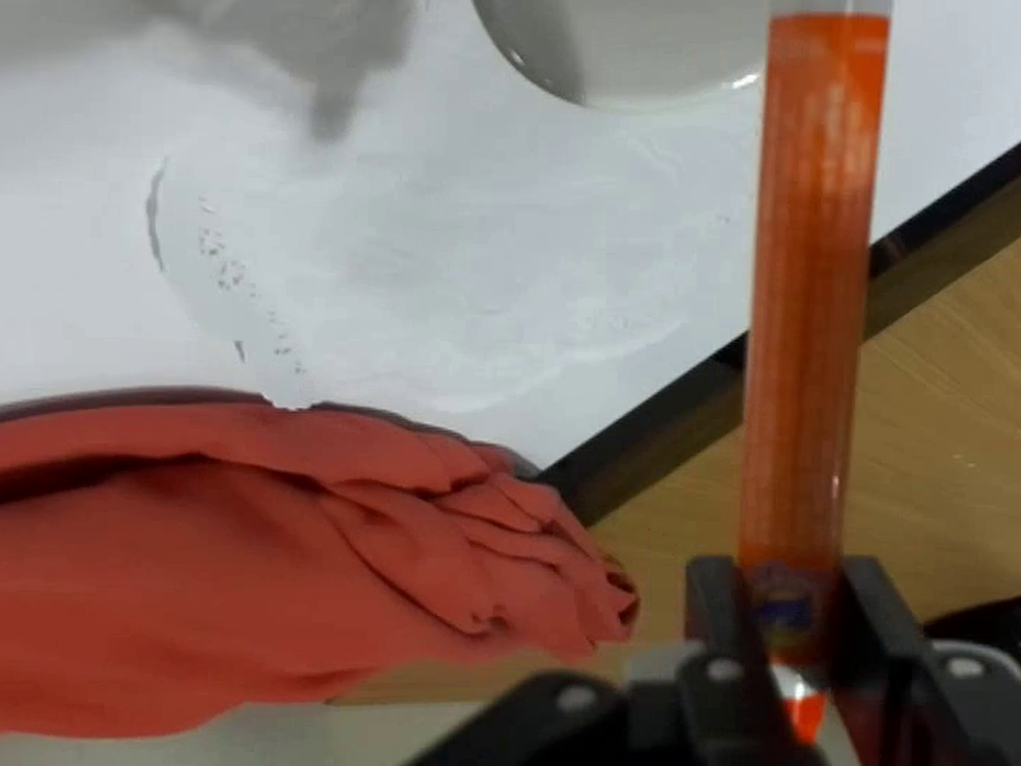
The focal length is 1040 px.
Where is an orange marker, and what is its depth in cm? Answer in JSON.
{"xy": [813, 242], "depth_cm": 14.1}
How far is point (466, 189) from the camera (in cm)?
36.8
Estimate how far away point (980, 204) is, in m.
0.546
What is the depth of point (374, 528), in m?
0.461
